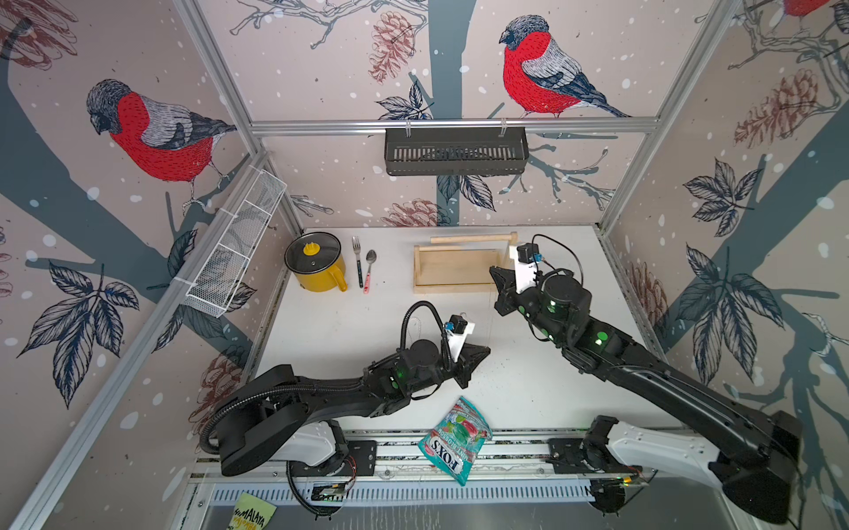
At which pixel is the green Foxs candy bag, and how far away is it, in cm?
(465, 422), 76.1 cm
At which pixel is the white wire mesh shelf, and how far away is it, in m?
(212, 293), 0.733 m
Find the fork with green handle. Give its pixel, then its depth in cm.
(355, 240), 117.8 cm
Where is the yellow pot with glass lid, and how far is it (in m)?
(318, 261), 0.976 m
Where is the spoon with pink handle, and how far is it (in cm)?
(371, 255), 113.0 cm
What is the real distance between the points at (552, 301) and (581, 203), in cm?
82.8
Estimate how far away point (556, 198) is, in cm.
118.4
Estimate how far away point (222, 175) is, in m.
0.866
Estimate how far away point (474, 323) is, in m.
0.677
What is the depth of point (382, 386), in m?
0.627
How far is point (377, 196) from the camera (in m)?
1.178
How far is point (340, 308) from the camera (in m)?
1.006
